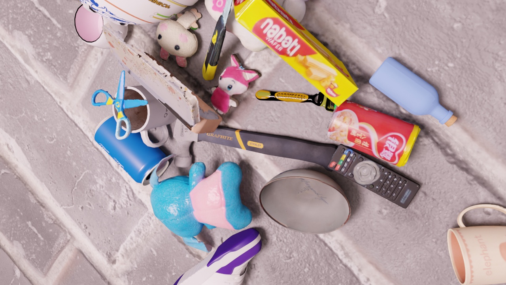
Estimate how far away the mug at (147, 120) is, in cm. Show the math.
Edge pixels: (124, 97), (169, 137)
Real span across the line of sight ≈ 11.5 cm
Span in the image = √((169 − 124)² + (137 − 97)²) = 60 px
Focal length ≈ 360 px
Distance = focal length × real span ÷ span in the image = 360 × 11.5 ÷ 60 = 69.0 cm
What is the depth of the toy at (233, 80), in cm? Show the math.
Edge pixels: (253, 69), (219, 113)
Real span across the line of sight ≈ 9.6 cm
Span in the image = √((253 − 219)² + (113 − 69)²) = 56 px
Distance = focal length × real span ÷ span in the image = 360 × 9.6 ÷ 56 = 61.7 cm
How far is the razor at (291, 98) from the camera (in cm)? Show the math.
Edge pixels: (255, 93), (336, 105)
Real span across the line of sight ≈ 13.8 cm
Span in the image = √((336 − 255)² + (105 − 93)²) = 82 px
Distance = focal length × real span ÷ span in the image = 360 × 13.8 ÷ 82 = 60.6 cm
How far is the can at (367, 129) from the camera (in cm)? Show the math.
Edge pixels: (332, 115), (412, 148)
Real span across the line of sight ≈ 13.3 cm
Span in the image = √((412 − 332)² + (148 − 115)²) = 87 px
Distance = focal length × real span ÷ span in the image = 360 × 13.3 ÷ 87 = 55.0 cm
